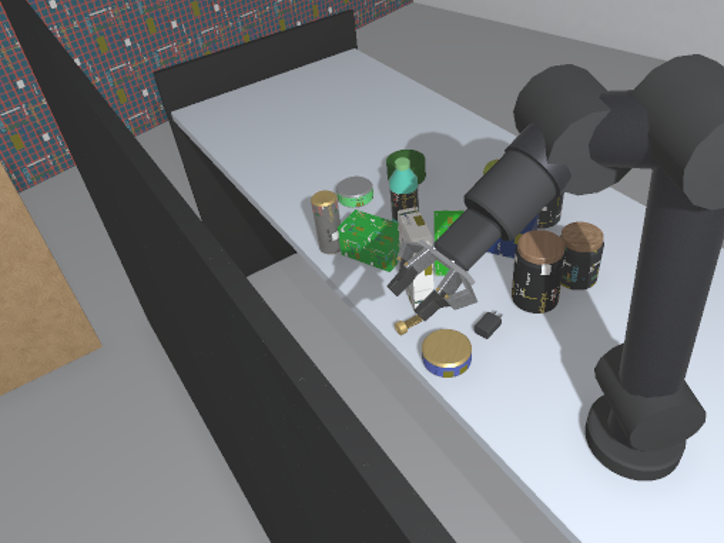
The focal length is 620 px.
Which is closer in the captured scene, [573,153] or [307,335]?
[573,153]

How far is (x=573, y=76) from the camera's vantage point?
2.193 feet

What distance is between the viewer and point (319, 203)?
4.029ft

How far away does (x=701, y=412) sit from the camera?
0.804 meters

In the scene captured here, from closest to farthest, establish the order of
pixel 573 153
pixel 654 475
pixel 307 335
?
pixel 573 153 → pixel 654 475 → pixel 307 335

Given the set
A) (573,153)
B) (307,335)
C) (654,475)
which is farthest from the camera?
(307,335)

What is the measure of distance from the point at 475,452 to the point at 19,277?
143.2cm

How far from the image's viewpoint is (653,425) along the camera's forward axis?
2.649ft

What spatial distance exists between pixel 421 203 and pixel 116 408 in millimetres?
1222

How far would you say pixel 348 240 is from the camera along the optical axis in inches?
49.86

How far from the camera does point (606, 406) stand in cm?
94.3

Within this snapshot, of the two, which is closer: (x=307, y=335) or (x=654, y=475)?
(x=654, y=475)

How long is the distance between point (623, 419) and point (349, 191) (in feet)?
2.609

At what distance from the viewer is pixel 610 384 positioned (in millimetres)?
859

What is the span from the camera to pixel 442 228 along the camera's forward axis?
4.020 feet

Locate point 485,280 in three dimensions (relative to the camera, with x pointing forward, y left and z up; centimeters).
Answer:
(121.6, -24.2, -1.6)

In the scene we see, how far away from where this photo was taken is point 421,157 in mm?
1475

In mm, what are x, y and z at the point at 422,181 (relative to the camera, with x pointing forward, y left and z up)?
(1479, -145, 216)

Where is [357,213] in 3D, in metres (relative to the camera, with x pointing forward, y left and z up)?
(1.289, 0.010, 0.123)

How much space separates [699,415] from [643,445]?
8.2 centimetres

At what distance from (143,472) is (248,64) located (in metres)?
1.250

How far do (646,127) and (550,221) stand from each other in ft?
2.390
